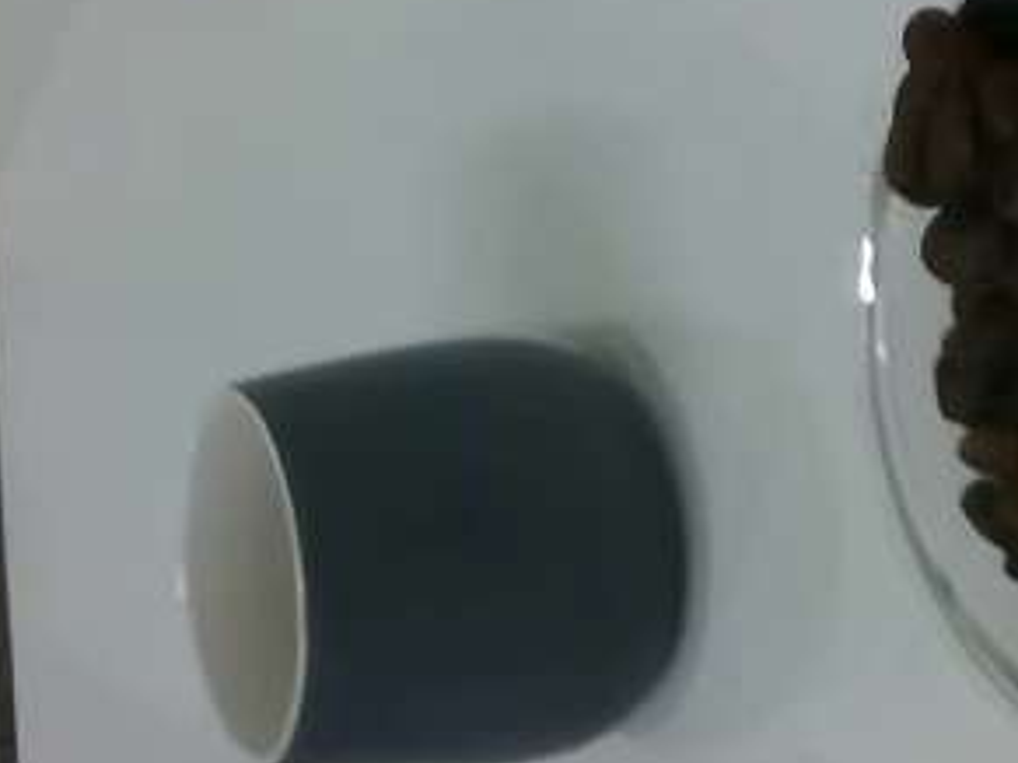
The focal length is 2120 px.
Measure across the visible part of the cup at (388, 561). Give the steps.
Physical size ~ 11.2 cm
Endpoints: (182, 585), (683, 529)
Apparent size = sqrt((683 - 182)**2 + (585 - 529)**2) = 504 px
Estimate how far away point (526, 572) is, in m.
0.431
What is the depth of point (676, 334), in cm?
46.1
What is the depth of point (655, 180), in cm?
46.5
